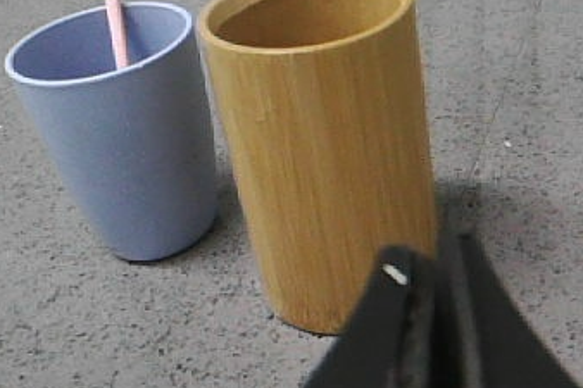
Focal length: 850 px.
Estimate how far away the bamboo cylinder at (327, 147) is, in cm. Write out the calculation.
Actual span ≈ 7.5 cm
Endpoints: (234, 169), (426, 125)
Span in pixels = √((426 - 234)² + (169 - 125)²) = 197 px
Distance = focal length × actual span / span in pixels = 850 × 7.5 / 197 = 32.4 cm
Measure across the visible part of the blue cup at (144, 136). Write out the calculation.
Actual span ≈ 12.1 cm
Endpoints: (83, 12), (197, 241)
Span in pixels = √((197 - 83)² + (241 - 12)²) = 256 px
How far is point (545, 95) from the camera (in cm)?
49.6
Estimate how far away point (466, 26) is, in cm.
58.9
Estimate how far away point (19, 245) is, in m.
0.43
